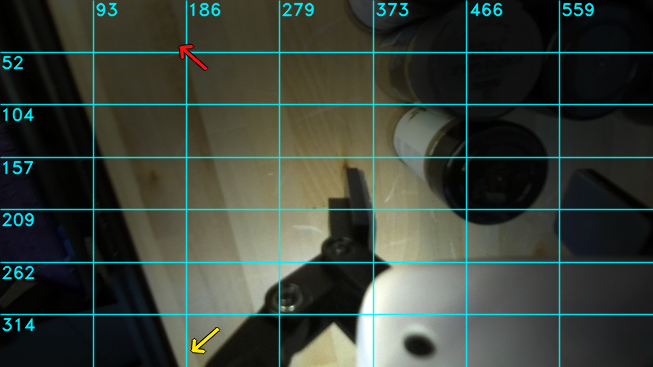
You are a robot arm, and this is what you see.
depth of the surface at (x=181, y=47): 227mm
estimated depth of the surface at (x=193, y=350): 292mm
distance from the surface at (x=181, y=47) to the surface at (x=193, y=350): 235mm
